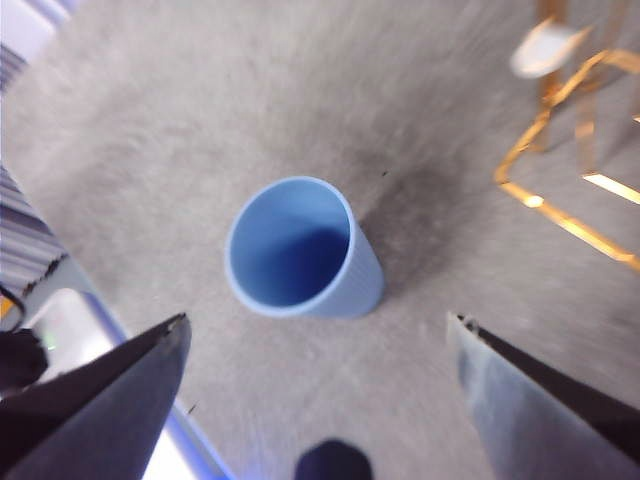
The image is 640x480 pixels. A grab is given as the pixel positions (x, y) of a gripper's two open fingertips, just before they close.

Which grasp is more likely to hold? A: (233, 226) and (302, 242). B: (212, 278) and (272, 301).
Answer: A

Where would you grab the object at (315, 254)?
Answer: [[280, 331], [373, 215]]

